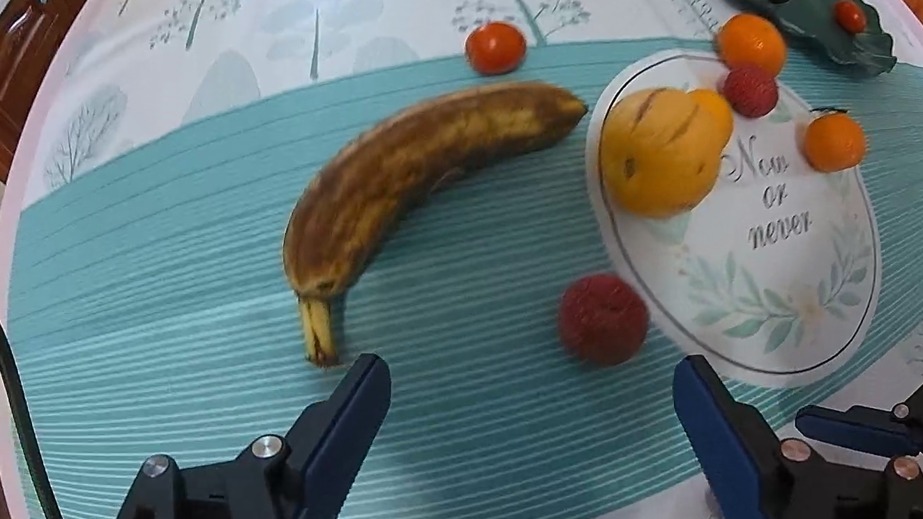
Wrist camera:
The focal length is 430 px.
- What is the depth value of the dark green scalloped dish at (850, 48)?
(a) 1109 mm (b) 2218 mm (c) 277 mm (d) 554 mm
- c
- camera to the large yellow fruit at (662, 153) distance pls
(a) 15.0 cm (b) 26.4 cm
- a
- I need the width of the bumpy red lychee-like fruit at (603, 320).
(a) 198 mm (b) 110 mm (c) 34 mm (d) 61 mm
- c
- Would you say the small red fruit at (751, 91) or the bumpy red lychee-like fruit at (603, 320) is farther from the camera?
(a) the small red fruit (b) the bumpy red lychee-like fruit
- a
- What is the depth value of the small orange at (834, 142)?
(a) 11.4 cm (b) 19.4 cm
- b
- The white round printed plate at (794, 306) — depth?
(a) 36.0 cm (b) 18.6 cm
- b
